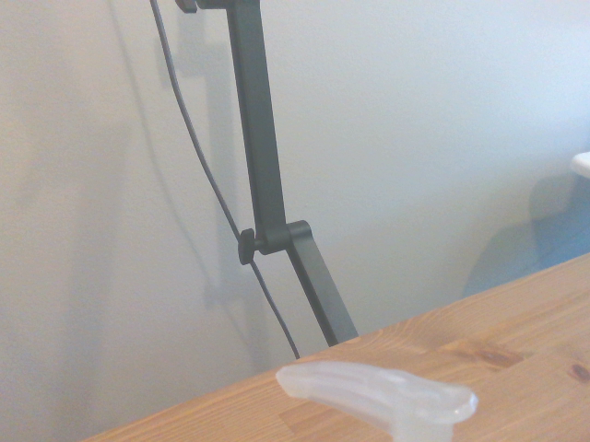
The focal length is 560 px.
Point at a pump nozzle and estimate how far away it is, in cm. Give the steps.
Location: (378, 396)
Edges: (276, 376), (461, 421)
Span in pixels = sqrt((461 - 276)^2 + (421 - 376)^2) = 190 px
Real span ≈ 12.1 cm
Distance = focal length * real span / span in pixels = 560 * 12.1 / 190 = 35.7 cm
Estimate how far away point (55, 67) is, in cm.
53.7
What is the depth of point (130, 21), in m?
0.554
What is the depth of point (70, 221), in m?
0.599
